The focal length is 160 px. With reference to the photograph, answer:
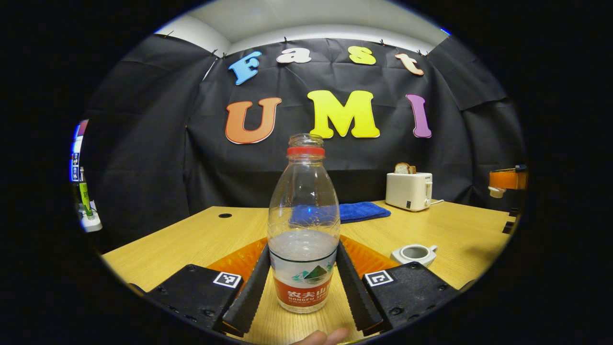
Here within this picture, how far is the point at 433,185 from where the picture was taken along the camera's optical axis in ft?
2.055

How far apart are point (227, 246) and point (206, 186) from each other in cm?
50.1

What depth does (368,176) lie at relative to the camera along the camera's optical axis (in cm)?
64.7

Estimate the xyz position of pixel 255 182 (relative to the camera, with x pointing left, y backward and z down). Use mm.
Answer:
(227, -652, 40)

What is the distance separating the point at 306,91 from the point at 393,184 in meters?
0.647

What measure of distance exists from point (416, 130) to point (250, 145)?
83.4 cm

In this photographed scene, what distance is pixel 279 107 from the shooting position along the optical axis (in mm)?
674

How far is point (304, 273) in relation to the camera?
3.51 inches

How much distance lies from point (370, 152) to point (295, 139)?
2.014 ft

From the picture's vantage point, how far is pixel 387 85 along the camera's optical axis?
0.615 m

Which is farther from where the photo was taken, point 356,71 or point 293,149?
point 356,71

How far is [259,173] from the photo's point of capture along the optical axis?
2.123 feet

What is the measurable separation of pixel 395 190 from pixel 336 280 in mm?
508

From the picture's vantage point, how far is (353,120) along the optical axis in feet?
2.115

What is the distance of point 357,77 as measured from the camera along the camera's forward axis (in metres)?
0.649

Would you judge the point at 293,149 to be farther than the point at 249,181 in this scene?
No

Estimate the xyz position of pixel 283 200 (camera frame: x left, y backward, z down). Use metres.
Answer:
(0.016, -0.103, 0.020)

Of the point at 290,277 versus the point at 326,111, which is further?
the point at 326,111

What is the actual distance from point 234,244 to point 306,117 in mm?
636

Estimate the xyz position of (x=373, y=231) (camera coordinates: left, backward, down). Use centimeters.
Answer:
(-17.5, -34.0, 16.8)

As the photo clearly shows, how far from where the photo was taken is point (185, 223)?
0.347m
